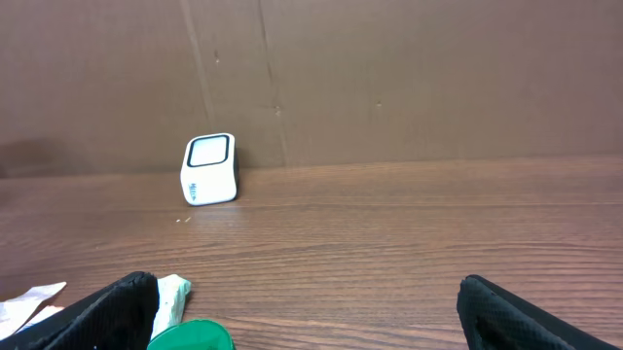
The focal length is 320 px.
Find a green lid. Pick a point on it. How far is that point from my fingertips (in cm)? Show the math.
Where the fingertips would meet: at (308, 289), depth ≈ 9.5 cm
Green lid: at (200, 334), depth ≈ 20.4 cm
Forward = object depth - fingertip depth = 20.4 - 9.5 = 10.9 cm
Right of the fingertips ≈ -7.1 cm
Down from the fingertips ≈ 7.1 cm
Total distance = √(forward² + right² + down²) = √(10.9² + (-7.1)² + 7.1²) = 14.8 cm
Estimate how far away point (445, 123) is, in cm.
57.0
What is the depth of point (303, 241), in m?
0.419
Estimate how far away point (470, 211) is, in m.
0.437
